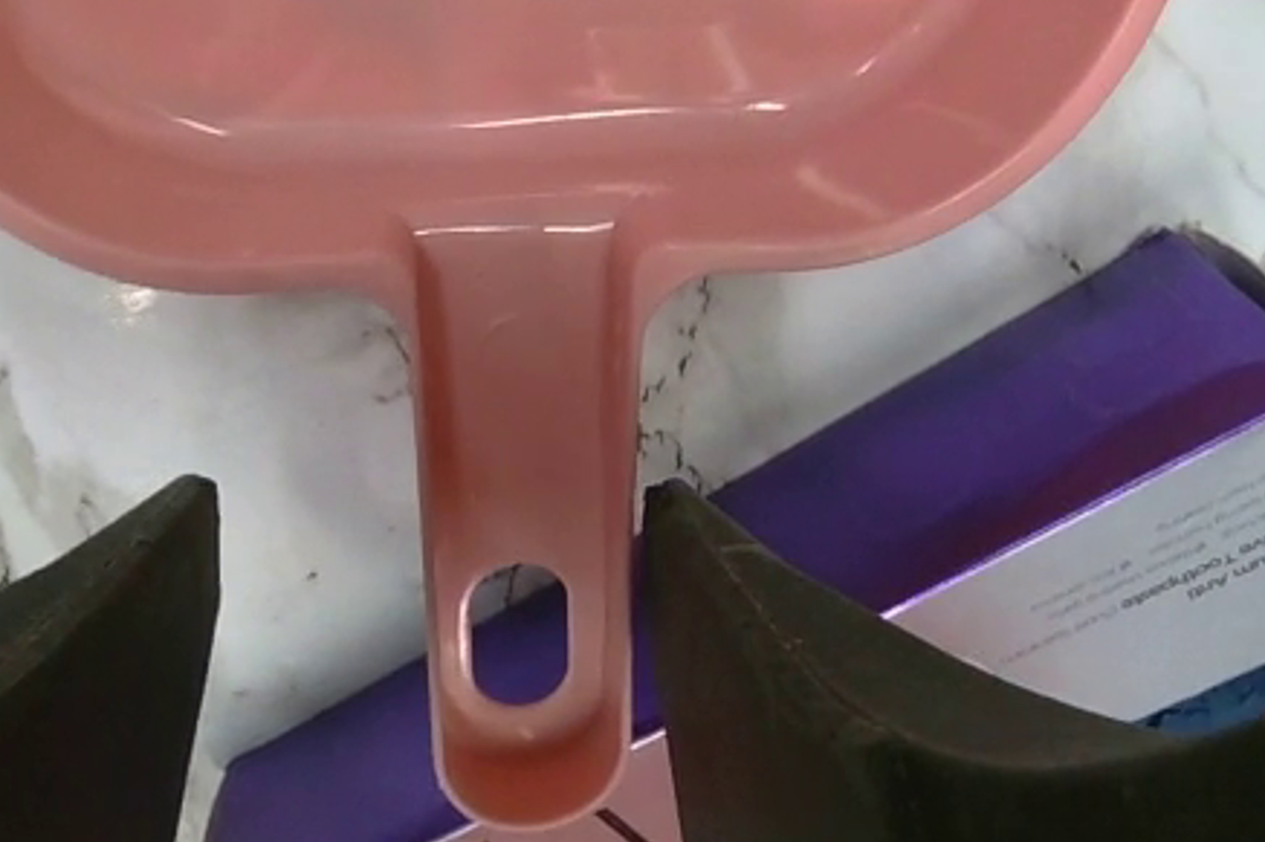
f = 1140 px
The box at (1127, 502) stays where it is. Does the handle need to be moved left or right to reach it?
right
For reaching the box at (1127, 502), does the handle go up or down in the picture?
down
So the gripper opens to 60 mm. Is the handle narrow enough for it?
yes
